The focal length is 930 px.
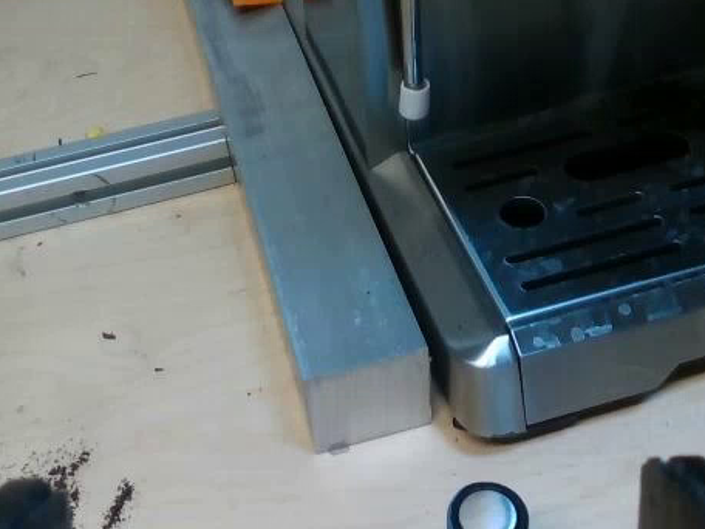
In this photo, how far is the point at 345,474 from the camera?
1.246ft

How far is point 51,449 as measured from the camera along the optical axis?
1.313 ft

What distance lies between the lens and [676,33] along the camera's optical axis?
17.26 inches

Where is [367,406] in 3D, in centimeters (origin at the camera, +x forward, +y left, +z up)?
(37.3, -0.6, -5.7)

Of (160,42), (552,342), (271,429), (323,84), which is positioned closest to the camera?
(552,342)

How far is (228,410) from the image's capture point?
16.03 inches

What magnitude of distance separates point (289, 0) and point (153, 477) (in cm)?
28.8

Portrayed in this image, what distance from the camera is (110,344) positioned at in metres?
0.44

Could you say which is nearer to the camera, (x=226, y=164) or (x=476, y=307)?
(x=476, y=307)

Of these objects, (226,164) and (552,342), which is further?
(226,164)

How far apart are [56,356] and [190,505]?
111mm

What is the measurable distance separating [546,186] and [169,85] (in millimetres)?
277

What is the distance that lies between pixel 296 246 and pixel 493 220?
84 mm

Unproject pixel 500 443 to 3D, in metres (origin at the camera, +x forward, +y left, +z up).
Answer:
(0.384, -0.061, -0.074)

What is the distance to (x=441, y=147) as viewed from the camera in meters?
0.43

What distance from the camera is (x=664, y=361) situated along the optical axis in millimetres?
371

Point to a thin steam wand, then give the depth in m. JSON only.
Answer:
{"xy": [410, 28], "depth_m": 0.385}

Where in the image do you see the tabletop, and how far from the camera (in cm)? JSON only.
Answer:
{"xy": [181, 447], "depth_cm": 39.5}

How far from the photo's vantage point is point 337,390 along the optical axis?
36.1 cm
